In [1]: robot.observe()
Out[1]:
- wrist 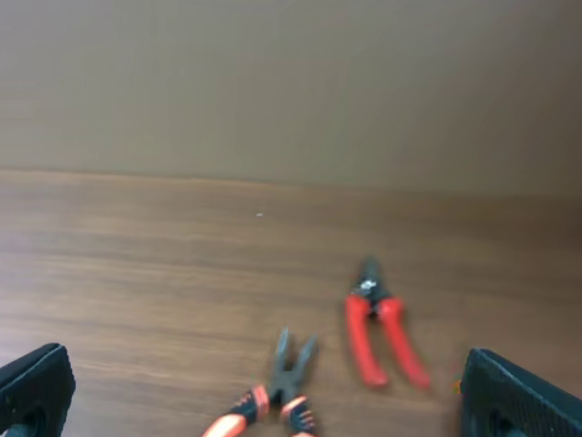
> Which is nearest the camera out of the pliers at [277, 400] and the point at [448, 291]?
It looks like the pliers at [277, 400] is nearer.
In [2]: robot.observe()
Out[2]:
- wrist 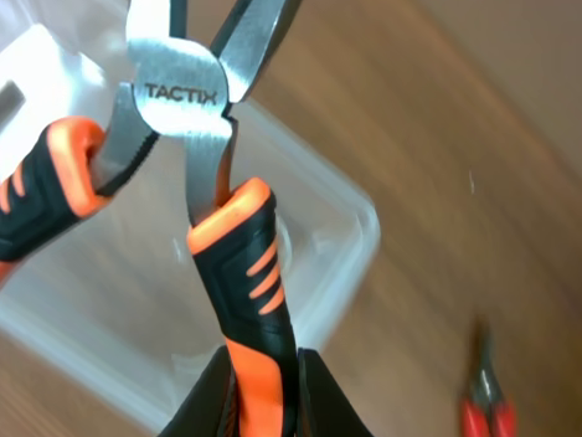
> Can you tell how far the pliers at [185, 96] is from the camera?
The pliers at [185, 96] sit about 74 millimetres away.
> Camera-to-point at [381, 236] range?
Close to 382 millimetres.
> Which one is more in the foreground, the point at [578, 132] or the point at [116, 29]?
Going with the point at [116, 29].
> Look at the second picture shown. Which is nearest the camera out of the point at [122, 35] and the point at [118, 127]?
The point at [118, 127], I think.
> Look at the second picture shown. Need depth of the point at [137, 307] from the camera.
Maybe 307 millimetres.
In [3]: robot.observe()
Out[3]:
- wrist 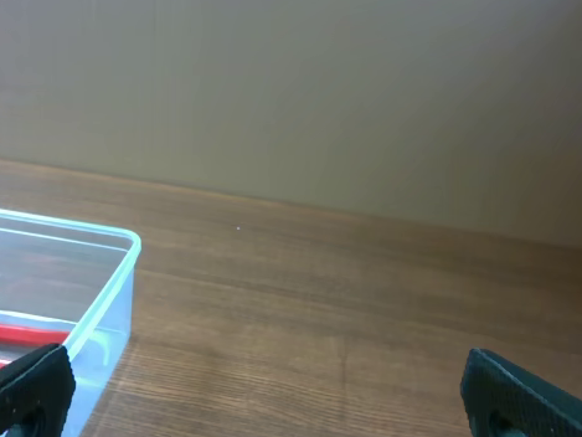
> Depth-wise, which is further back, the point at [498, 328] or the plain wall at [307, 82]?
The plain wall at [307, 82] sits farther back.
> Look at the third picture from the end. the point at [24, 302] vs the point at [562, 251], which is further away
The point at [562, 251] is deeper.
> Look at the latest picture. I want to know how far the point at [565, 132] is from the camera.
About 588 millimetres.
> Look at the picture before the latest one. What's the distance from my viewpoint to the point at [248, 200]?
It's 76 millimetres away.
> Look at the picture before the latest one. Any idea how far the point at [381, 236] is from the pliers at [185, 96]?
That's roughly 327 millimetres.
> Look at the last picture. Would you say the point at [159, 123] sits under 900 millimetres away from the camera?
Yes.
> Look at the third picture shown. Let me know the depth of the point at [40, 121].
Estimated at 603 millimetres.
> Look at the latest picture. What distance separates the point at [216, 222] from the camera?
550 millimetres from the camera.
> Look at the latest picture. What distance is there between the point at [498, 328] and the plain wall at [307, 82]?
About 388 millimetres apart.
